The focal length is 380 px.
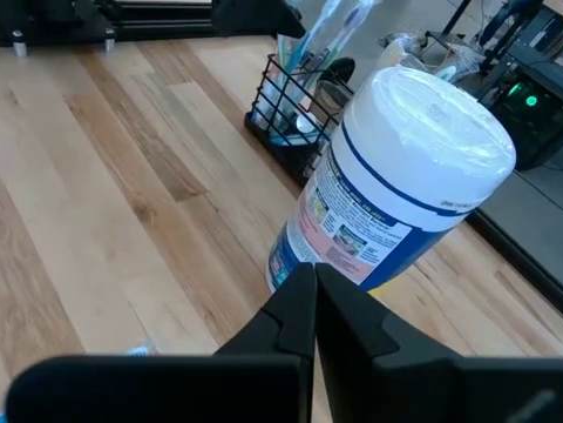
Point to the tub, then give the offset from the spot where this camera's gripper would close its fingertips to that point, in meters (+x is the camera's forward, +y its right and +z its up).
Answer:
(395,176), offset (0.111, 0.056, 0.039)

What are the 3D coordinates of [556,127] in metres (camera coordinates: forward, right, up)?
(2.538, 1.838, 0.560)

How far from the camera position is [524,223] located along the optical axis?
7.565ft

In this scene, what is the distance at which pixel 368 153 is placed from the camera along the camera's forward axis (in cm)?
22.6

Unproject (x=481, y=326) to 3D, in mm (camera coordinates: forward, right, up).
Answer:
(429, 226, -129)

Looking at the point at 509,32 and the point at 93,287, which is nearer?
the point at 93,287

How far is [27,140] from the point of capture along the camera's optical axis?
1.235 ft

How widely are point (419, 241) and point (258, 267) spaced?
0.569 feet

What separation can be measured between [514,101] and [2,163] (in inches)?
121.58

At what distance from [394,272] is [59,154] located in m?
0.34

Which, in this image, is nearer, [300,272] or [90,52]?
[300,272]

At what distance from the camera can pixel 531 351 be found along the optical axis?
430 millimetres

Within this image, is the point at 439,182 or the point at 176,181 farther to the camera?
the point at 176,181

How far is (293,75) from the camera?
447 mm

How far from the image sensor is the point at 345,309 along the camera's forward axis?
0.07 meters

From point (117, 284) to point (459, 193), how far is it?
26.8cm

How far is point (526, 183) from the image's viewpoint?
8.677ft

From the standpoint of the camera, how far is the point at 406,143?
20.9 cm
